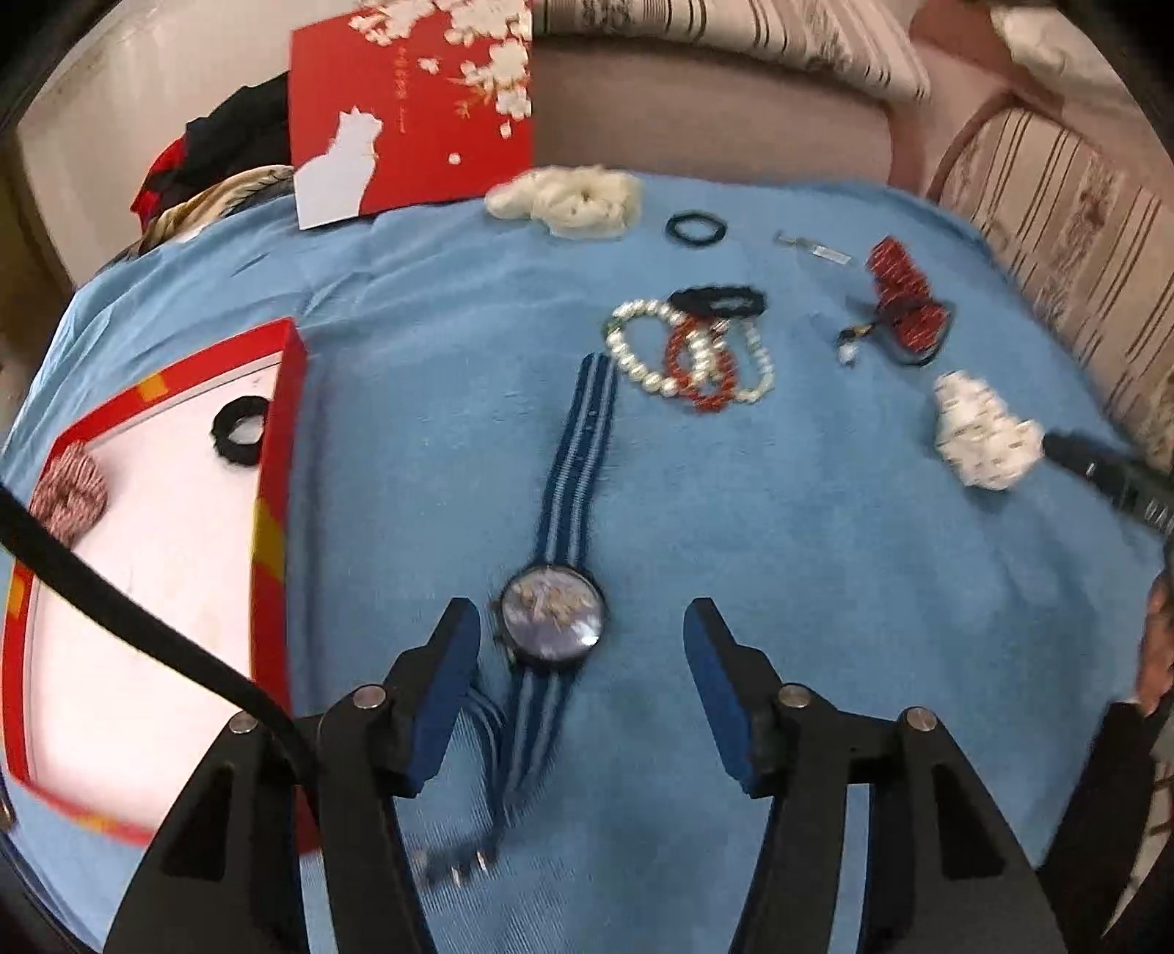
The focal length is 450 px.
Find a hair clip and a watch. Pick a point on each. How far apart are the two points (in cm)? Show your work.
Hair clip: at (815, 250), depth: about 32.6 cm
Watch: at (555, 615), depth: about 15.3 cm
Gap in the image plane: about 34.0 cm
Depth gap = 32.6 - 15.3 = 17.3 cm
Total distance = sqrt(gap in the image plane^2 + depth gap^2) = sqrt(34.0^2 + 17.3^2) = 38.1 cm
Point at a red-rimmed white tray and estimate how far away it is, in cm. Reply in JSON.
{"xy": [276, 456], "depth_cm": 16.8}
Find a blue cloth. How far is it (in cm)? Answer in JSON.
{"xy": [734, 558], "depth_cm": 17.5}
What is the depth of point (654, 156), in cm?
42.1
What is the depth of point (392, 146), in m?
0.295
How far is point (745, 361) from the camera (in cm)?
23.6
